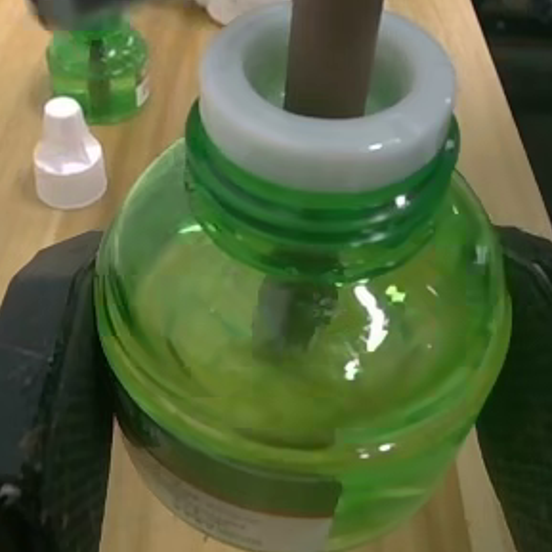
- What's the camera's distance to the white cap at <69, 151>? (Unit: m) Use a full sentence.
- The white cap at <69, 151> lies at roughly 0.288m from the camera.
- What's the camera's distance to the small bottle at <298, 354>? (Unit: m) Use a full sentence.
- The small bottle at <298, 354> lies at roughly 0.066m from the camera.
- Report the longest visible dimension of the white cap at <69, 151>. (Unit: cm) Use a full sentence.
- The object referred to as the white cap at <69, 151> is roughly 4.4cm long.
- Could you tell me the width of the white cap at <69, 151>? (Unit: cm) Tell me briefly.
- Measured across, the white cap at <69, 151> comes to 2.7cm.
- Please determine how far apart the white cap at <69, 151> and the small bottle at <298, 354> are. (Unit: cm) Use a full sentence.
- A straight line from the white cap at <69, 151> to the small bottle at <298, 354> would be 23.2cm long.
